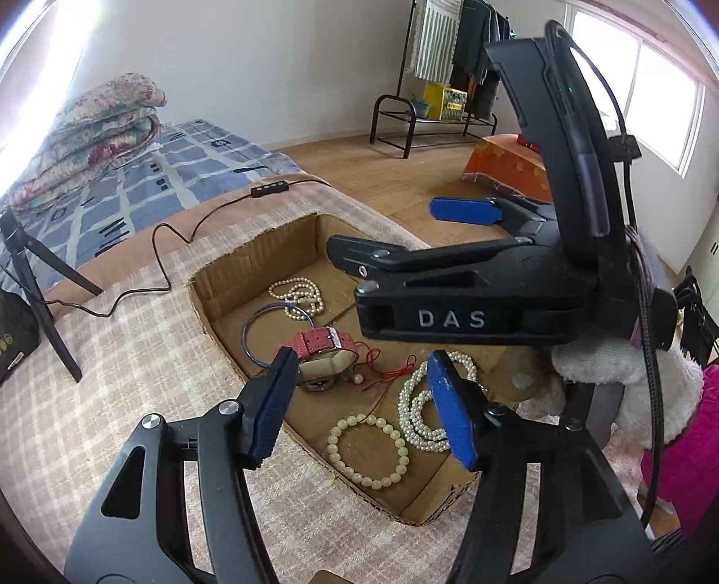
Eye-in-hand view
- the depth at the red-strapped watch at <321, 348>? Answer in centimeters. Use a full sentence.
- The camera is separated from the red-strapped watch at <321, 348> by 18.5 centimeters.
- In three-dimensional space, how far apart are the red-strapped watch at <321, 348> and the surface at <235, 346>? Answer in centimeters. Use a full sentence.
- The surface at <235, 346> lies at a distance from the red-strapped watch at <321, 348> of about 10.3 centimeters.
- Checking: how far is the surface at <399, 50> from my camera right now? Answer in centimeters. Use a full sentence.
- From the lens, the surface at <399, 50> is about 158.0 centimeters away.
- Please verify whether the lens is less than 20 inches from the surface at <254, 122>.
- No.
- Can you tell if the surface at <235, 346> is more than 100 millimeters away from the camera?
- Yes.
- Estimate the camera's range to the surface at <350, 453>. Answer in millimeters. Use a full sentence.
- From the viewpoint of this photo, the surface at <350, 453> is 180 millimeters away.
